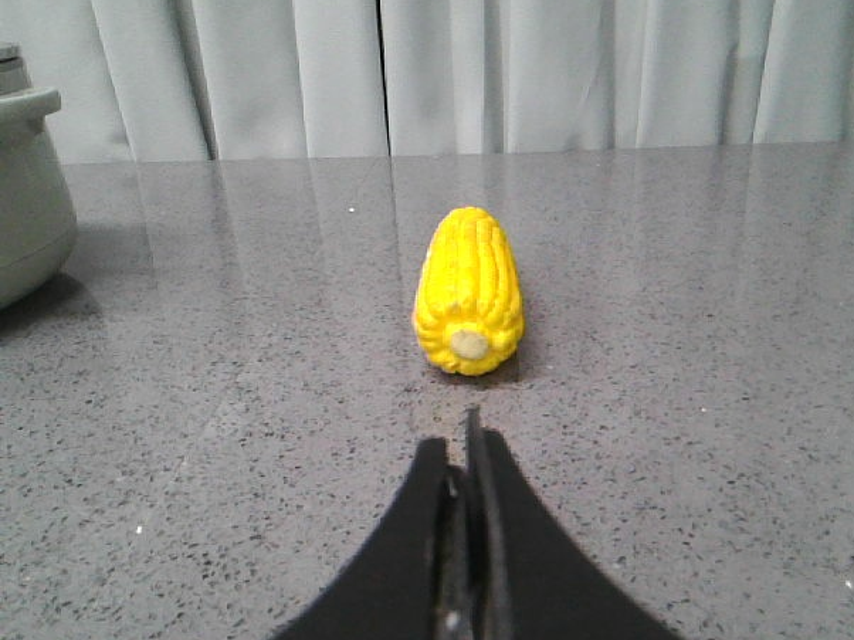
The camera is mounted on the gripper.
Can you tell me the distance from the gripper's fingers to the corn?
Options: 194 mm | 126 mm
194 mm
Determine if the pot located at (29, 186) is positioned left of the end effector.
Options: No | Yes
Yes
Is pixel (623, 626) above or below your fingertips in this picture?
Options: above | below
below
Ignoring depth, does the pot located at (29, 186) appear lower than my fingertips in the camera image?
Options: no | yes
no
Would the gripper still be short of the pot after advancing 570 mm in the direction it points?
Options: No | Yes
No
